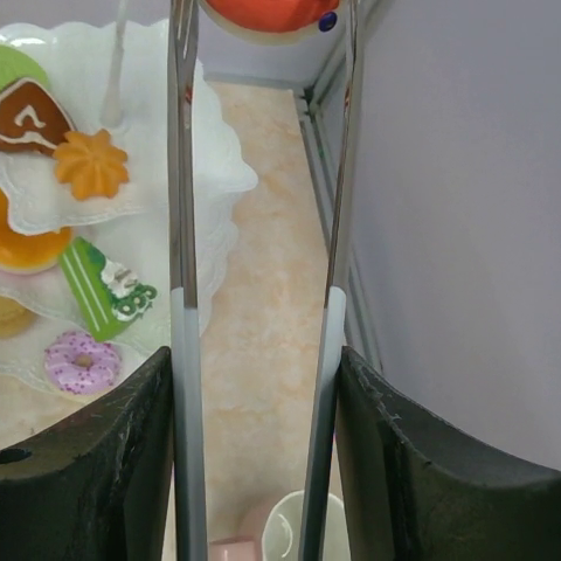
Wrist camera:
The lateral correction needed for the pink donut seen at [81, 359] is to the left.
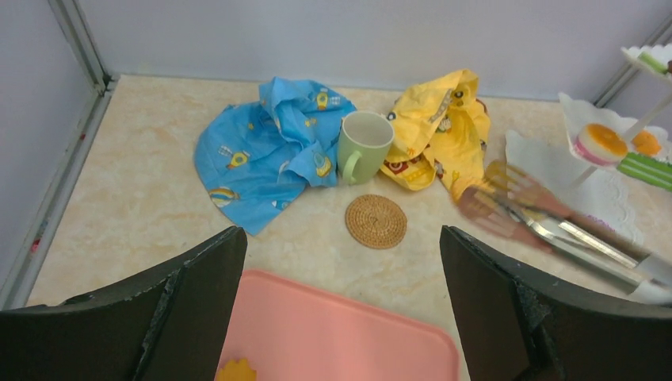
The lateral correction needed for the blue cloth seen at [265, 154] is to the left.
